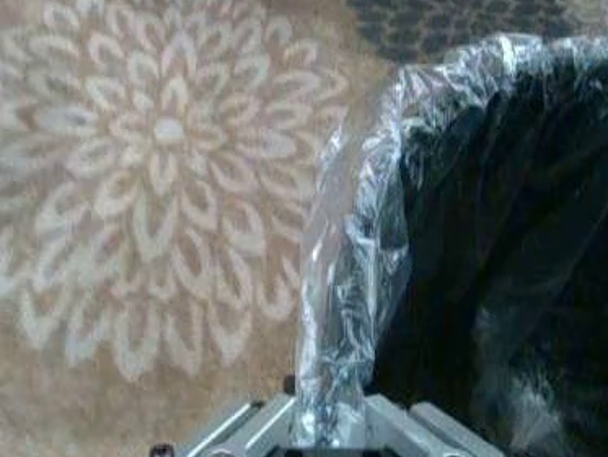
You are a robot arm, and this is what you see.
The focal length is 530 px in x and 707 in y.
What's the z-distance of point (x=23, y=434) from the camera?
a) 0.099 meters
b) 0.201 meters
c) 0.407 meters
c) 0.407 meters

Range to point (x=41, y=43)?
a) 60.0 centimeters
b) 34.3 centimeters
a) 60.0 centimeters

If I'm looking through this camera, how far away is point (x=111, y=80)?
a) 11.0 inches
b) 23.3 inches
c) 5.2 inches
b) 23.3 inches

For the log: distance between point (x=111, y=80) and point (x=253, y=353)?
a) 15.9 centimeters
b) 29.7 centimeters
b) 29.7 centimeters

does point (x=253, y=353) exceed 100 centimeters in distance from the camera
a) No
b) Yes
a) No

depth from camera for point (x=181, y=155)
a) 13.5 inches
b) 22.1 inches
b) 22.1 inches

